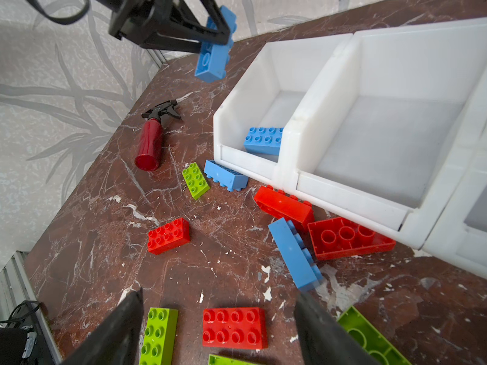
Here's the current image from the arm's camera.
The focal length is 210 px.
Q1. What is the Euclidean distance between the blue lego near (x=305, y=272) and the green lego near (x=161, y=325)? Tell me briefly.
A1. Estimated: 17.5 centimetres.

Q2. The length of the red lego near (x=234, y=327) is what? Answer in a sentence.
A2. It comes to about 6.5 centimetres.

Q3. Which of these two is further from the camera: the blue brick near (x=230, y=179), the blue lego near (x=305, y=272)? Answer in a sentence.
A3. The farther one is the blue brick.

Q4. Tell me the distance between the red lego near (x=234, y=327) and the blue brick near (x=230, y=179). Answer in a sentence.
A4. The distance is about 15.9 centimetres.

